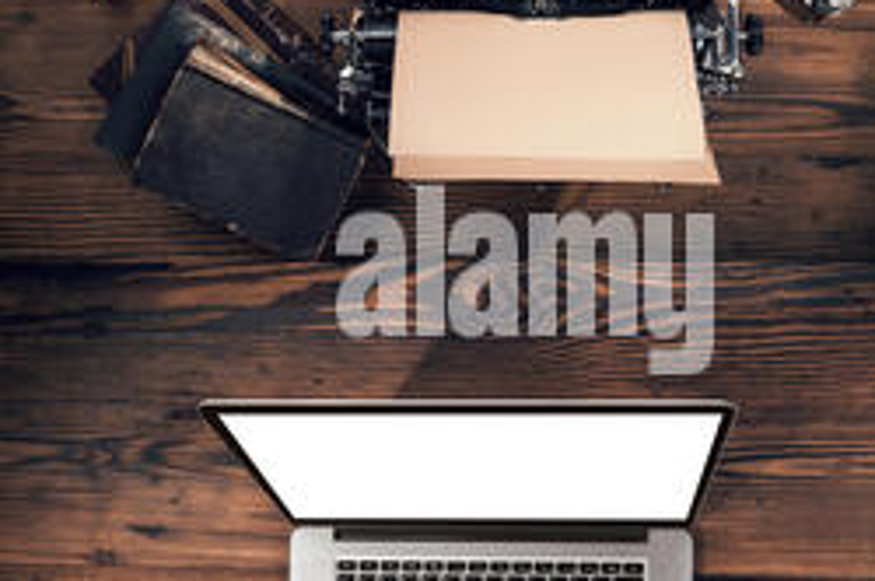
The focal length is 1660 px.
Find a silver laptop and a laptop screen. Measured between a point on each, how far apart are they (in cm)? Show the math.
Silver laptop: pixel (505, 565), depth ~ 136.2 cm
Laptop screen: pixel (481, 460), depth ~ 122.0 cm
Gap across the image ~ 9.9 cm
Depth gap = 136.2 - 122.0 = 14.2 cm
Total distance = sqrt(gap across the image**2 + depth gap**2) = sqrt(9.9**2 + 14.2**2) = 17.3 cm
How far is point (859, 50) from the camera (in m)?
1.443
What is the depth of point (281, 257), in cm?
144.7
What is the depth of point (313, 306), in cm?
144.8
